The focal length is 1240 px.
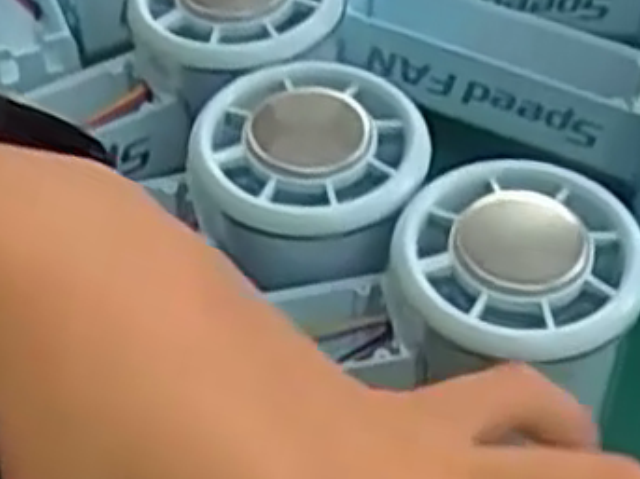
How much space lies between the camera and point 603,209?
11.12 inches

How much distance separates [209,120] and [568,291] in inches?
3.89

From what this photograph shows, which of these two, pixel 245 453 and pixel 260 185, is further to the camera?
pixel 260 185

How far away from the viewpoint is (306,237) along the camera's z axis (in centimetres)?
28.9

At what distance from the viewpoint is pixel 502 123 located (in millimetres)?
361

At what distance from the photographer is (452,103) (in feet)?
1.20

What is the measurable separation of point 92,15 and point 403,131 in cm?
12.5

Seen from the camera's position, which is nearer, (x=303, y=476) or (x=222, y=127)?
(x=303, y=476)

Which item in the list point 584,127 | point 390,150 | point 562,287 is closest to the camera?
point 562,287

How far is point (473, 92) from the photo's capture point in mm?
358

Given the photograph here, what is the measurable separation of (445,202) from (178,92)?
0.284 feet

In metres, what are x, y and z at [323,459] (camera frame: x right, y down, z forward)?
(0.001, 0.034, 0.190)

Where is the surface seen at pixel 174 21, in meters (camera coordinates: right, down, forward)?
(-0.039, -0.058, 0.335)

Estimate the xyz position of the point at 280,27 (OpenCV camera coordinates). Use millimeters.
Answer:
(-10, -57, 334)

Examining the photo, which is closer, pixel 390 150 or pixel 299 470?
pixel 299 470

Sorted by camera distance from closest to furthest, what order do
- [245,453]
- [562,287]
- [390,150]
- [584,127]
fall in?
1. [245,453]
2. [562,287]
3. [390,150]
4. [584,127]

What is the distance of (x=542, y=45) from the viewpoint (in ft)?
1.17

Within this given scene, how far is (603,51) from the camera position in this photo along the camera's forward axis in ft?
1.17

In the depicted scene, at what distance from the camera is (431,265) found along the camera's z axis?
0.28 m

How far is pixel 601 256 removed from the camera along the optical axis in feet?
0.93
